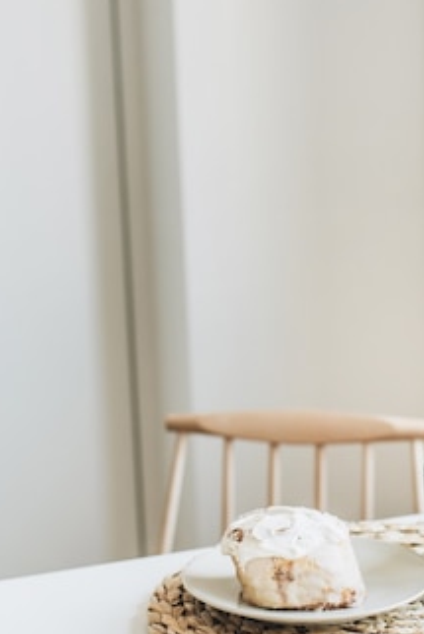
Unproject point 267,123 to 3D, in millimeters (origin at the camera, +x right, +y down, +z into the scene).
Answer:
(105, -367, 2371)

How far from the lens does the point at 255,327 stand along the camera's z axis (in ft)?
7.87

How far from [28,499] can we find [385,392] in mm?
739

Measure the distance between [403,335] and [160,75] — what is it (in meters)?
0.70

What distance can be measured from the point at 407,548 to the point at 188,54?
1.40 metres

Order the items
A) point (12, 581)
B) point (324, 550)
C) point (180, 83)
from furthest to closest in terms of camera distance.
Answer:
point (180, 83) → point (12, 581) → point (324, 550)

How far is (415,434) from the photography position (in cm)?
158

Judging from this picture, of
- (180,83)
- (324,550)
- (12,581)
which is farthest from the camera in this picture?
(180,83)

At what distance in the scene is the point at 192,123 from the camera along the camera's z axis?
2.31 m

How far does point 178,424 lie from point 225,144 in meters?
0.81

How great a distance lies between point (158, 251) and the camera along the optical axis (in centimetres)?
245

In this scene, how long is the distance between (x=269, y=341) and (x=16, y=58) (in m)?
0.71

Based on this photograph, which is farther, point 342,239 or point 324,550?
point 342,239

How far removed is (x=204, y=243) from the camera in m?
2.34

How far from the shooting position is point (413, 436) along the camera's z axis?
1582 mm

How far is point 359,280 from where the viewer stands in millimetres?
2461

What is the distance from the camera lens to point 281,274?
2405mm

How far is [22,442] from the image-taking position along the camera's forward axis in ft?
7.88

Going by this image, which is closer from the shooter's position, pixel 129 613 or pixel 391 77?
pixel 129 613

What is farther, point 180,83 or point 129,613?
point 180,83

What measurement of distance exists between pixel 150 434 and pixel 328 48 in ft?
2.73

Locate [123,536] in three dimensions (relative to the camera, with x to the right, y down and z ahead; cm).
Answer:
(-18, 44, 250)

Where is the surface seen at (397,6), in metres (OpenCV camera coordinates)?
(0.36, -0.60, 2.43)
